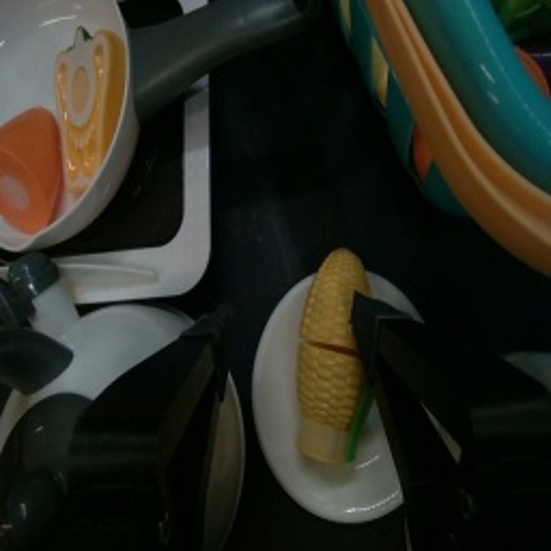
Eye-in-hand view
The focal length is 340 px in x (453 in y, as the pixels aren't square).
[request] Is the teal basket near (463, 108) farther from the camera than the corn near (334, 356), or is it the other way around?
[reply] the corn
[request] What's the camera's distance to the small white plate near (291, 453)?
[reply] 17.8 centimetres
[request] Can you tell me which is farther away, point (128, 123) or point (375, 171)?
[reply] point (375, 171)
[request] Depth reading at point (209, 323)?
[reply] 12.1 centimetres
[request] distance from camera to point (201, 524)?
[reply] 10.1 centimetres
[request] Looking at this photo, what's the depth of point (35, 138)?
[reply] 16.7 centimetres
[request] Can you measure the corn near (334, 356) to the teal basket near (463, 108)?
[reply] 9.1 centimetres
